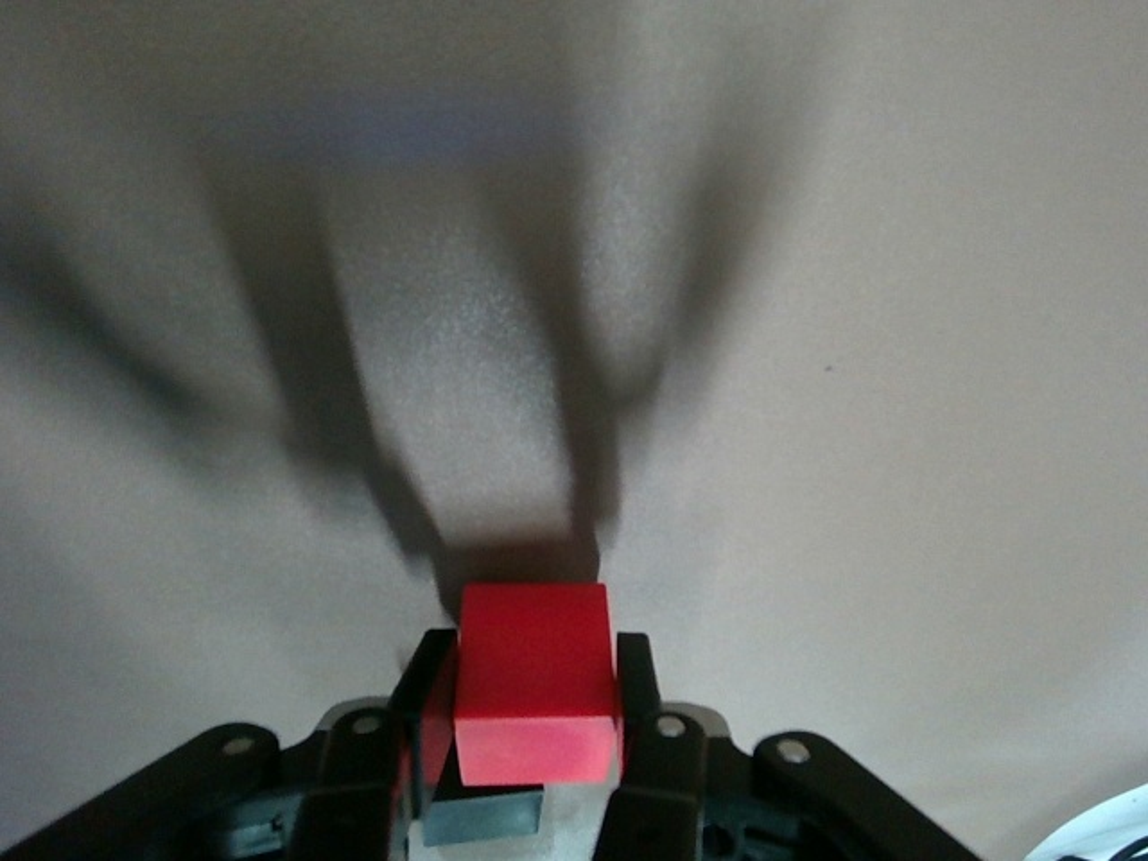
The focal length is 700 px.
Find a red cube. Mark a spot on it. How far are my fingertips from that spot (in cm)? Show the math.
Where the fingertips would meet: pixel (535, 701), depth ~ 16.4 cm
Red cube: pixel (535, 691), depth ~ 14.3 cm
Ahead = object depth - fingertip depth = 14.3 - 16.4 = -2.1 cm
Right of the fingertips ~ 0.1 cm
Down from the fingertips ~ -1.0 cm
Straight-line distance = sqrt(ahead**2 + right**2 + down**2) = sqrt((-2.1)**2 + 0.1**2 + (-1.0)**2) = 2.3 cm
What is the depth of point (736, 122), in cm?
9.7
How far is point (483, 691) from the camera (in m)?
0.14
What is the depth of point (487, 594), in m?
0.16
